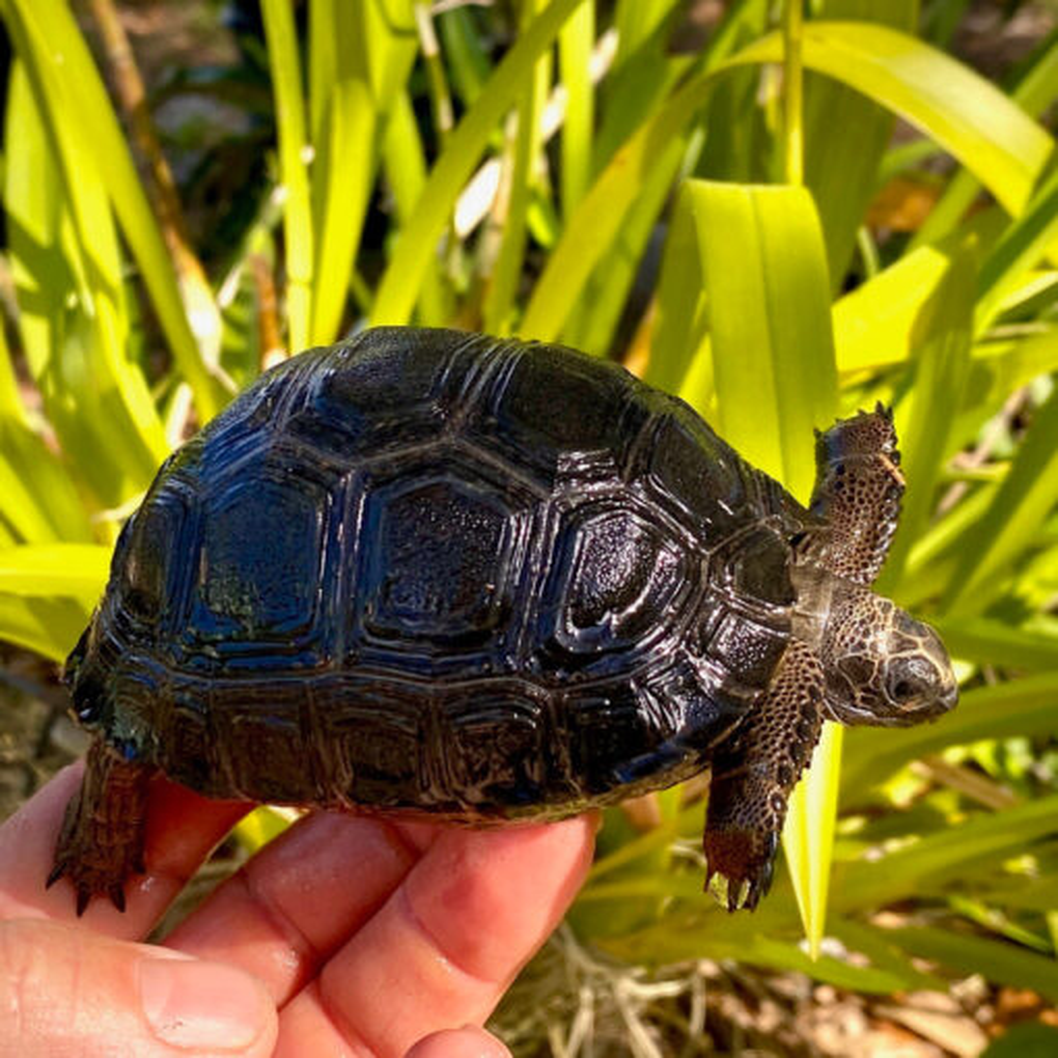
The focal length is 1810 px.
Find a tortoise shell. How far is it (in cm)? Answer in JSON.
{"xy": [442, 590], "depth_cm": 25.1}
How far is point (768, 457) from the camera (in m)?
0.278
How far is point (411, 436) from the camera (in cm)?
25.6
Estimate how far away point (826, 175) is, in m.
0.324
